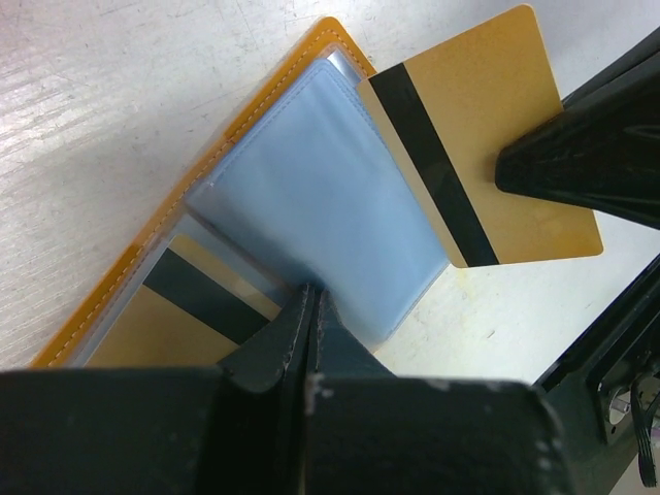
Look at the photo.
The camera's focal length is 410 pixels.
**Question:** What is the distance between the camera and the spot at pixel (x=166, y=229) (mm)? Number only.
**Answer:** 125

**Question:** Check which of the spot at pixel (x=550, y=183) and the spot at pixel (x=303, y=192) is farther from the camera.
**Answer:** spot at pixel (x=303, y=192)

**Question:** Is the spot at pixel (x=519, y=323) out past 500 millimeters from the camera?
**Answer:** no

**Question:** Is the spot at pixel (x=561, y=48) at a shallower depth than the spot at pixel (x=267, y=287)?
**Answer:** no

